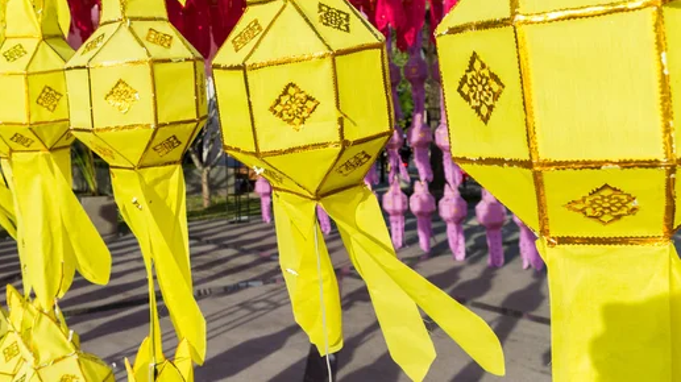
> What's the depth of the yellow streamer tail at (x=165, y=244) in this frame?
A) 1.29 m
B) 2.15 m
C) 0.46 m
D) 0.77 m
A
> What's the depth of the yellow paper lantern at (x=145, y=129) in this frame?
A) 1.21 m
B) 2.64 m
A
> How much jaw opening does the yellow streamer tail at (x=165, y=244) require?
A) 0.07 m
B) 0.13 m
A
> Length of the yellow streamer tail at (x=165, y=244)?
A) 0.17 m
B) 0.31 m
B
